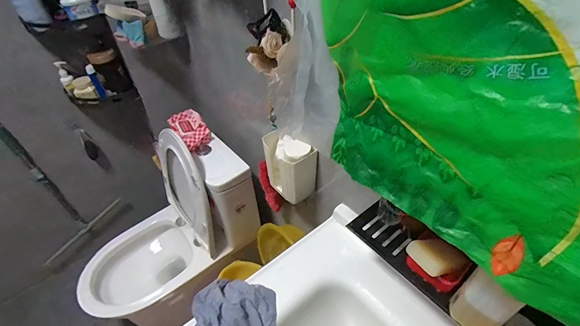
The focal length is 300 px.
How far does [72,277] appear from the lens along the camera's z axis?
1.40 meters

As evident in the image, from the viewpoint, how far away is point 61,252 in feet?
4.62

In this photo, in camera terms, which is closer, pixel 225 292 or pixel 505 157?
pixel 505 157

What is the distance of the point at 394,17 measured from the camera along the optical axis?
0.27m

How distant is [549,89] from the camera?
21.3 cm

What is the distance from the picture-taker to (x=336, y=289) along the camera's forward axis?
2.255ft

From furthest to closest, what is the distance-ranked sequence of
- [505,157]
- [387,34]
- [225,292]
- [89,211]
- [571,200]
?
[89,211]
[225,292]
[387,34]
[505,157]
[571,200]

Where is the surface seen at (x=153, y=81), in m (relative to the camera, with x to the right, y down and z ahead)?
(-0.526, -0.312, 1.165)

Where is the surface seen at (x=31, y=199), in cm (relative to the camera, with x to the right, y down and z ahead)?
(-104.9, 14.8, 123.0)

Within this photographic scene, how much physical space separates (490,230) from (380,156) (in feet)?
0.46

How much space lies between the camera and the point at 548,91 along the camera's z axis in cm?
21.4

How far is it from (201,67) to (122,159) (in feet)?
2.03

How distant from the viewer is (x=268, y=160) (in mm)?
849

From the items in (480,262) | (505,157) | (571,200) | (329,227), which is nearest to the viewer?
(571,200)

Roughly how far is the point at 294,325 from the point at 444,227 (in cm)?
46.6

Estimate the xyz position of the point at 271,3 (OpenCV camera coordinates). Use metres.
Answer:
(-0.037, -0.311, 0.588)

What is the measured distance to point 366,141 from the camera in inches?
15.52

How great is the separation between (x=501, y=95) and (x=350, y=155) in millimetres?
202

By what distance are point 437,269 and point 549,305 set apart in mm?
195

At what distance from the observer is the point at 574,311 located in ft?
0.85

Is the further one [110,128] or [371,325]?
[110,128]

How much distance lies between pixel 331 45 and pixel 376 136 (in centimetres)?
12.4

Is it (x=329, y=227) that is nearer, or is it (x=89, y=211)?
(x=329, y=227)
